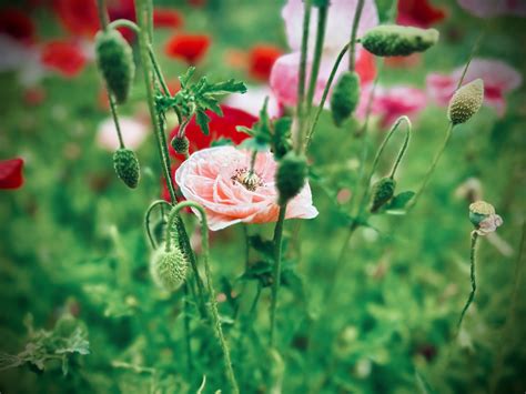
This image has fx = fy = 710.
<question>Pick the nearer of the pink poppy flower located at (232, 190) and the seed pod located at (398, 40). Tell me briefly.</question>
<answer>Looks like the seed pod.</answer>
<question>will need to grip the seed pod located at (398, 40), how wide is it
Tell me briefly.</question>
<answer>About 1.2 cm, judging by the image.</answer>
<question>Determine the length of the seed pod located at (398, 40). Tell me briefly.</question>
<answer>It measures roughly 3.0 cm.</answer>
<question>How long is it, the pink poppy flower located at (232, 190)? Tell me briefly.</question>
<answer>Roughly 6.7 cm at its longest.</answer>
